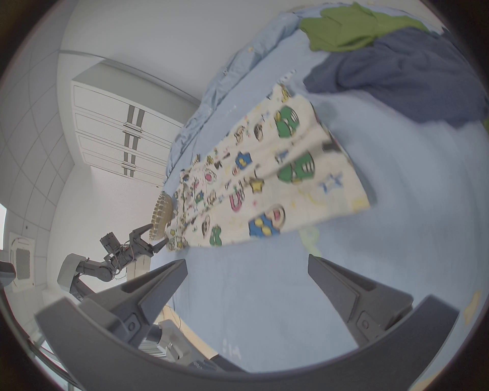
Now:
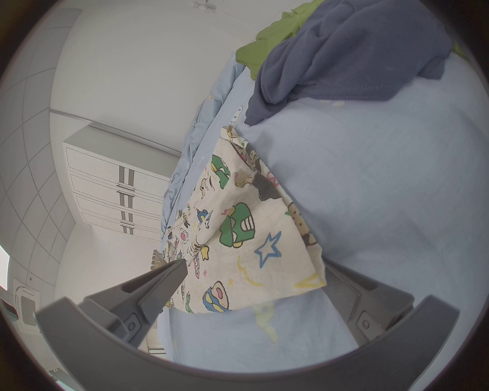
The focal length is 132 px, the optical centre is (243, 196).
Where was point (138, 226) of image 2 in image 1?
[139, 169]
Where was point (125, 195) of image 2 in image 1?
[131, 136]
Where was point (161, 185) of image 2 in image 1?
[170, 129]
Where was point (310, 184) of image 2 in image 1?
[363, 152]
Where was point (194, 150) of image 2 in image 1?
[221, 98]
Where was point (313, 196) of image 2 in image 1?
[364, 160]
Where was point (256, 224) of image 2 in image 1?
[316, 167]
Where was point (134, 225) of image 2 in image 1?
[136, 167]
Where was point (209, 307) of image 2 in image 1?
[254, 231]
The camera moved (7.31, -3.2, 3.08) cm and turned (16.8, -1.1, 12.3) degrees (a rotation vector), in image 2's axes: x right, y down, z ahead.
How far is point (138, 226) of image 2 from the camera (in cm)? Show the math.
Same point in image 1: (139, 169)
Lens distortion: too large to triangulate
Depth ~ 173.0 cm
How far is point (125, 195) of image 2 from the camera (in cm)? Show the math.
Same point in image 1: (131, 136)
Lens distortion: too large to triangulate
Depth ~ 130.6 cm
